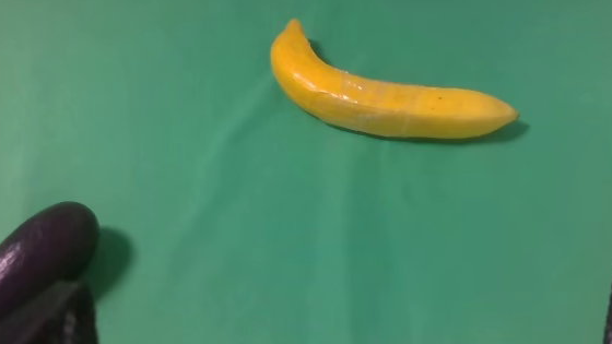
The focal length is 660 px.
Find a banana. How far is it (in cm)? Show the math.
Position in the image: (352, 102)
Edges: (271, 55), (477, 136)
Span in the image = √((477 − 271)² + (136 − 55)²) = 221 px
Real span ≈ 15.6 cm
Depth = focal length × real span / span in the image = 660 × 15.6 / 221 = 46.6 cm
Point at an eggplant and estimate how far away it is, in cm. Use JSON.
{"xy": [51, 248], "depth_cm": 36.5}
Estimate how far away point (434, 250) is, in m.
0.402
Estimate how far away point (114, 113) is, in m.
0.485
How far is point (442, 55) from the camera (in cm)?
51.6
